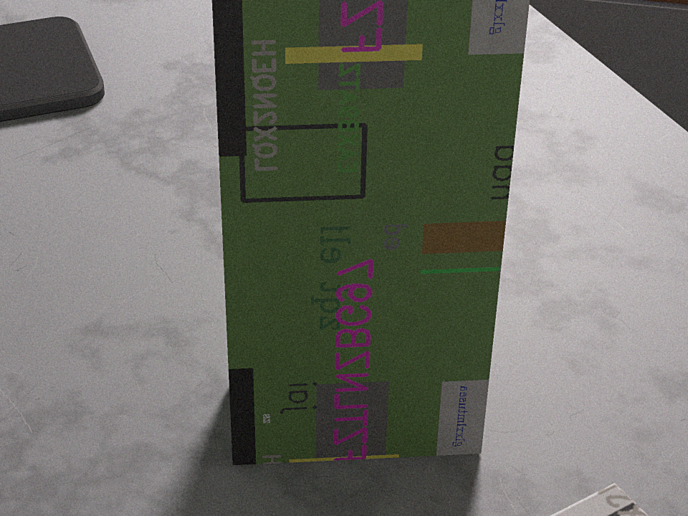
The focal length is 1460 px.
Q1. Distance of point [502, 355] from the lens?
A1. 52.6 cm

Q2. Distance of point [339, 218] from the lens?
A2. 42.0 cm

Q3. Distance of point [351, 266] from the lens?
A3. 43.2 cm

Q4. Distance of point [458, 344] from the lens?
A4. 45.5 cm

Q5. Distance of point [478, 364] from the lens?
A5. 46.1 cm

Q6. Distance of point [628, 280] from the lens?
A6. 56.0 cm

Q7. Estimate how far from the lens point [441, 289] is.
A7. 44.0 cm

